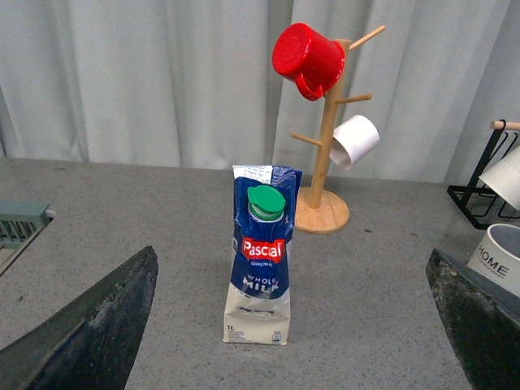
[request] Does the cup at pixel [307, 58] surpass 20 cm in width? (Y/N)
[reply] N
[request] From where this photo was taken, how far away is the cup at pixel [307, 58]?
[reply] 0.388 m
